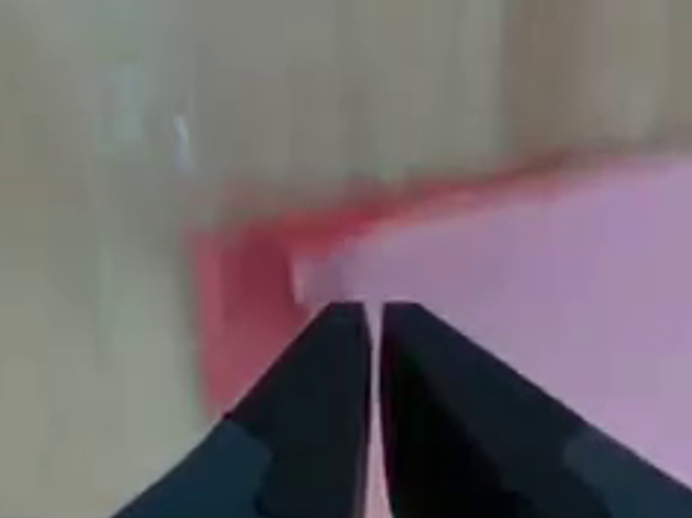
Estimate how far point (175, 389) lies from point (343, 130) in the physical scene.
4.0 cm
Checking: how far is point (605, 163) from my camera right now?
11.4 cm
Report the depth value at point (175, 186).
10.9 cm
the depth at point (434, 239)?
11.6 cm
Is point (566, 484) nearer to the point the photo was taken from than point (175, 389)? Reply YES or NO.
YES
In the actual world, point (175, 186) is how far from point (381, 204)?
2.4 cm
